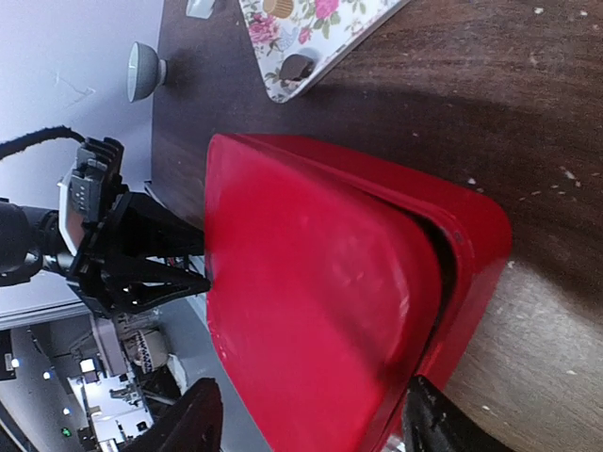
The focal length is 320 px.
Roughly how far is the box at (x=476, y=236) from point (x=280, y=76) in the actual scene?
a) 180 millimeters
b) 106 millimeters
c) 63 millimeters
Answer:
a)
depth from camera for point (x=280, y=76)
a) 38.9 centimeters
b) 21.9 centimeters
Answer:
b)
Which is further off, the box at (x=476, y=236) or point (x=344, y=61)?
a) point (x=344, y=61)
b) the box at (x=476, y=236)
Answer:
a)
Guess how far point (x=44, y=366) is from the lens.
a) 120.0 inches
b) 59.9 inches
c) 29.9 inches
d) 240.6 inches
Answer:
a)
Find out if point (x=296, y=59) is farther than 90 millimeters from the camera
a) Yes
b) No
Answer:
a)
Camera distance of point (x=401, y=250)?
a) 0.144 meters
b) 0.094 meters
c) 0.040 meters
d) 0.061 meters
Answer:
b)
